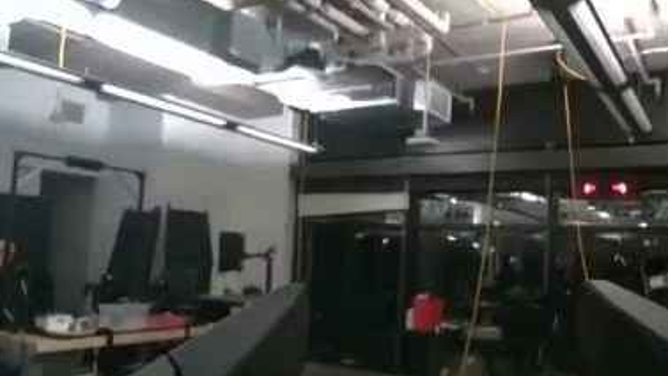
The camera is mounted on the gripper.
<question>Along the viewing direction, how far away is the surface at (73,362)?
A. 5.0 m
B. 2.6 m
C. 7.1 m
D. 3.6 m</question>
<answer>D. 3.6 m</answer>
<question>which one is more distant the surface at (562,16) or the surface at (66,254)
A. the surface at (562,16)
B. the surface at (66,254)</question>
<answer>B. the surface at (66,254)</answer>
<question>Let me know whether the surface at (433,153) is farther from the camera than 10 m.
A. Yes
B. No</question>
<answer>B. No</answer>
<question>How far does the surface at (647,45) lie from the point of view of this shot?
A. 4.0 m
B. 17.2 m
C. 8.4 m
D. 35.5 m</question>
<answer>A. 4.0 m</answer>
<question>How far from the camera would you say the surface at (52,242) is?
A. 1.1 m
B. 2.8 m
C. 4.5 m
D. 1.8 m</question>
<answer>C. 4.5 m</answer>
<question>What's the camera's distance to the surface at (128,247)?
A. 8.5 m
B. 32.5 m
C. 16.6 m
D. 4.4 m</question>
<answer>D. 4.4 m</answer>
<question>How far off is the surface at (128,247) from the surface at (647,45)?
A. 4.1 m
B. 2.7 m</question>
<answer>A. 4.1 m</answer>
